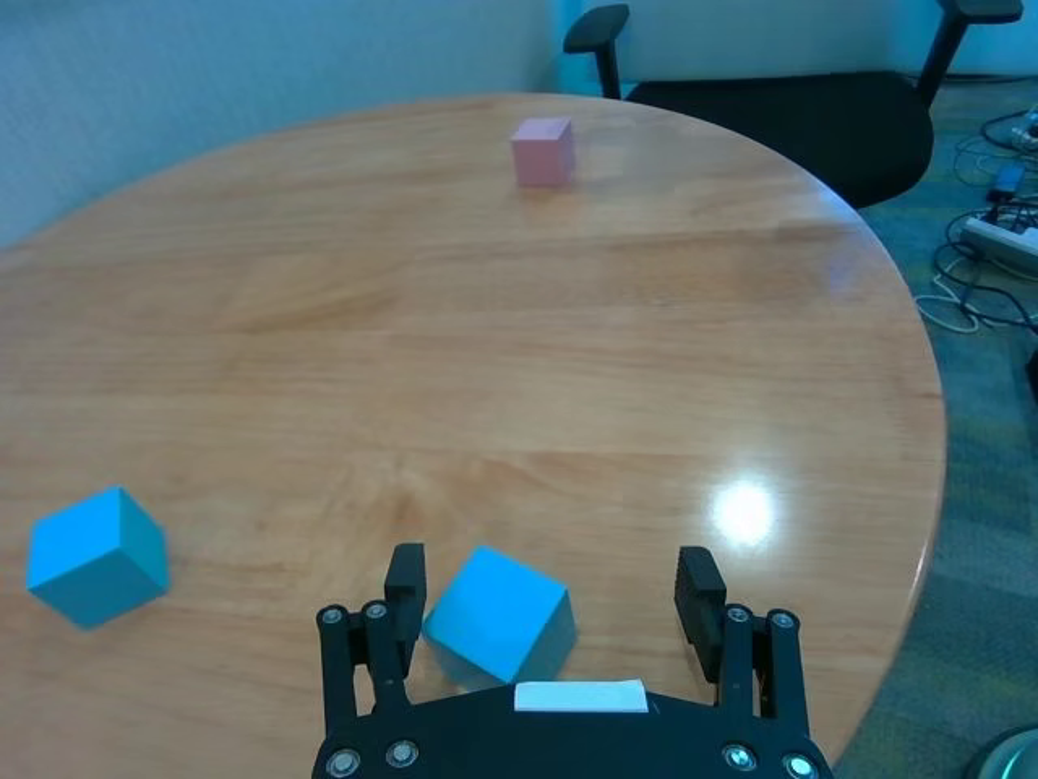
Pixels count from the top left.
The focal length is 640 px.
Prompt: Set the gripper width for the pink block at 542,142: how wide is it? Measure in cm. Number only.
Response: 3.8

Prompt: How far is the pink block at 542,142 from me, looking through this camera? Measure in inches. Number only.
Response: 14.8

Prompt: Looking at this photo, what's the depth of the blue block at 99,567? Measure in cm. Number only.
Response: 20.8

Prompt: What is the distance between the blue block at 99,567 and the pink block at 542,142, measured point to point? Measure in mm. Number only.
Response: 308

